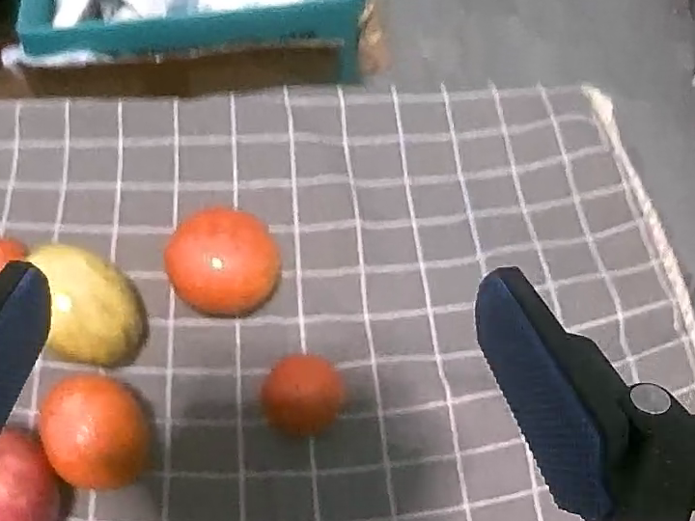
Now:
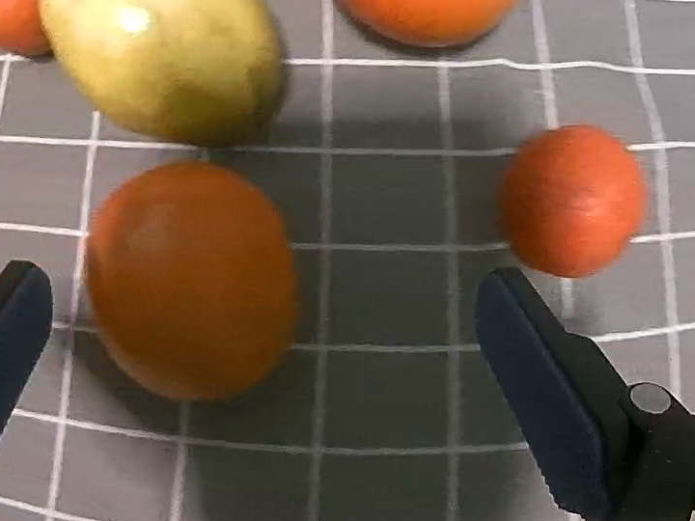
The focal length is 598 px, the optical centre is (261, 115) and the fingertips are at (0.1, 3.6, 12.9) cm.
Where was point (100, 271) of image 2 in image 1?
[41, 430]
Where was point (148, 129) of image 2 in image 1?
[69, 358]
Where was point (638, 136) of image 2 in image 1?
[361, 356]
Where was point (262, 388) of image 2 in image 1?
[131, 491]
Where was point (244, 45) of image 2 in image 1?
[120, 316]
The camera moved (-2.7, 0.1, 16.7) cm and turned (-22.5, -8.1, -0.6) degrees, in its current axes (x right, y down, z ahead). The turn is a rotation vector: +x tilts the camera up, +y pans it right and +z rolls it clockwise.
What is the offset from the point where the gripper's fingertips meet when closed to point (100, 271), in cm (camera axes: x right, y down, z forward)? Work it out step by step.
Same point in image 1: (41, 430)
Lens distortion: too large to triangulate
Estimated depth ≈ 13.5 cm
Right of the camera ≈ -3.8 cm
Down from the camera ≈ 3.7 cm
From the fingertips = (right, down, depth) - fingertips = (-3.8, 3.7, 13.5) - (0.1, 3.6, 12.9) = (-3.9, 0.1, 0.6) cm
Between the fingers? maybe
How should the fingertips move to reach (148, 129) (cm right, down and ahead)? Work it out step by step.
Same point in image 1: (69, 358)
Lens distortion: too large to triangulate
Estimated depth ≈ 17.0 cm
Right of the camera = (x - centre x) × depth / focal length = (148 - 261) × 17.0 / 598 = -3.2 cm
Down from the camera = (y - centre y) × depth / focal length = (129 - 115) × 17.0 / 598 = 0.4 cm
From the fingertips = (right, down, depth) - fingertips = (-3.2, 0.4, 17.0) - (0.1, 3.6, 12.9) = (-3.3, -3.2, 4.1) cm
Between the fingers? no
